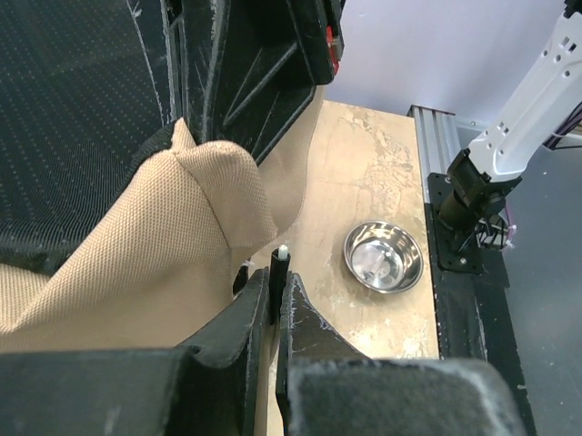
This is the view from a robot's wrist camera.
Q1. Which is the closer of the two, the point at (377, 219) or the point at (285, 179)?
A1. The point at (285, 179)

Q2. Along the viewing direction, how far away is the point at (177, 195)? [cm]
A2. Approximately 10.3 cm

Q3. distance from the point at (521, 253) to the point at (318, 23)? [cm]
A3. Approximately 59.3 cm

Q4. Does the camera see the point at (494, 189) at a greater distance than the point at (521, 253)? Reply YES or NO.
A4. NO

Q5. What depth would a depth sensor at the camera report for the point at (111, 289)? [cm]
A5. Approximately 10.7 cm

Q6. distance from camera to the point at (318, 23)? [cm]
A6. Approximately 13.4 cm

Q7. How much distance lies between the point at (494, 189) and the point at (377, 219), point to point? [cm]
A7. Approximately 17.8 cm

